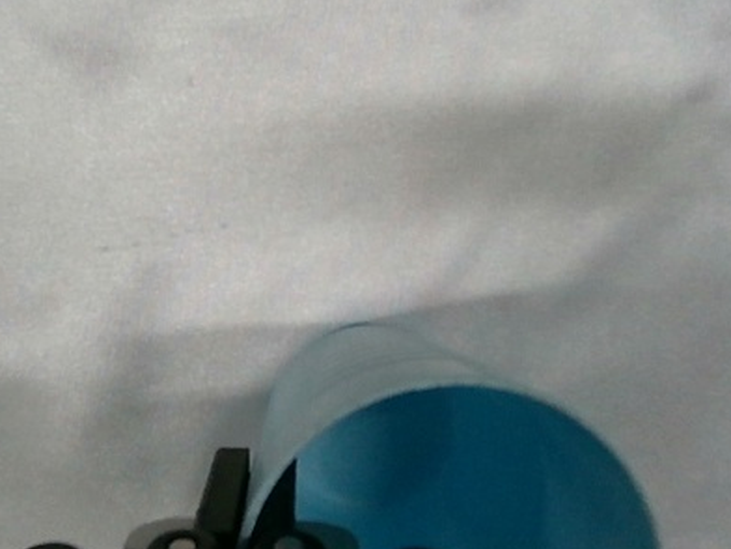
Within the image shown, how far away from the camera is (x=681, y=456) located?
0.719ft

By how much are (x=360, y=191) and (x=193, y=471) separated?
90 mm

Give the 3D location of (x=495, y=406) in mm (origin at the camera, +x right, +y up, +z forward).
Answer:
(34, -34, 196)

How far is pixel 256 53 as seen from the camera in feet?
0.612

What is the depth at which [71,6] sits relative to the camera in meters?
0.176

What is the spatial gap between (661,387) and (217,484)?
5.32 inches

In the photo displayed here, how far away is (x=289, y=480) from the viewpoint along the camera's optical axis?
5.69 inches

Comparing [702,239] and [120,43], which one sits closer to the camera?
[120,43]

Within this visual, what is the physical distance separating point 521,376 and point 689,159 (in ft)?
0.251

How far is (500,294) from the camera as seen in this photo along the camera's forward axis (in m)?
0.206

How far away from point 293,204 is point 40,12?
3.23 inches

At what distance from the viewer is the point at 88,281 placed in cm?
18.9

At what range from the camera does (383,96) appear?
0.635ft

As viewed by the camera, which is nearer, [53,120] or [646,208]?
[53,120]

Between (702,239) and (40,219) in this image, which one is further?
(702,239)

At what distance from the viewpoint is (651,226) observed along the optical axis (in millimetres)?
210

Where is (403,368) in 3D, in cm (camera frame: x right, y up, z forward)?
(0.7, -1.9, 14.9)

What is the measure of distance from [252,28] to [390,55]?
1.47 inches

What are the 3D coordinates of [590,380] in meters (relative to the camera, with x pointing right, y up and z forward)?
(0.063, -0.030, 0.213)

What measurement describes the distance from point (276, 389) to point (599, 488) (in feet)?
0.272

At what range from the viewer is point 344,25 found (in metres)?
0.189
